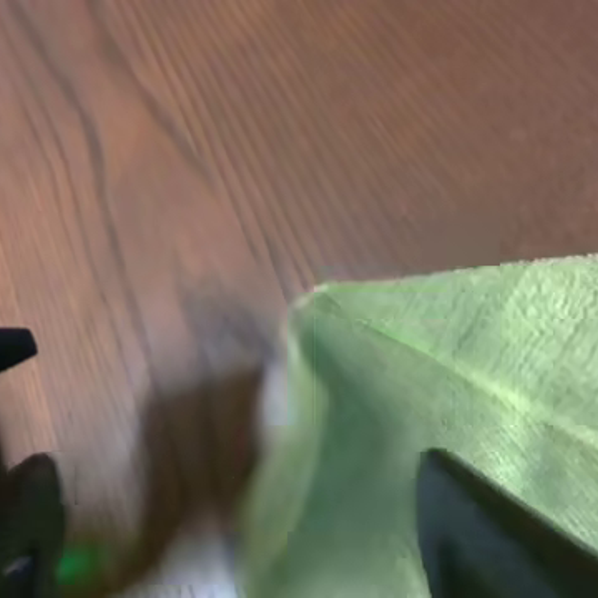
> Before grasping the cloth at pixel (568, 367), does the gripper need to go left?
no
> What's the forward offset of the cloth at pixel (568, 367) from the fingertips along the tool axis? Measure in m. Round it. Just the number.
0.08
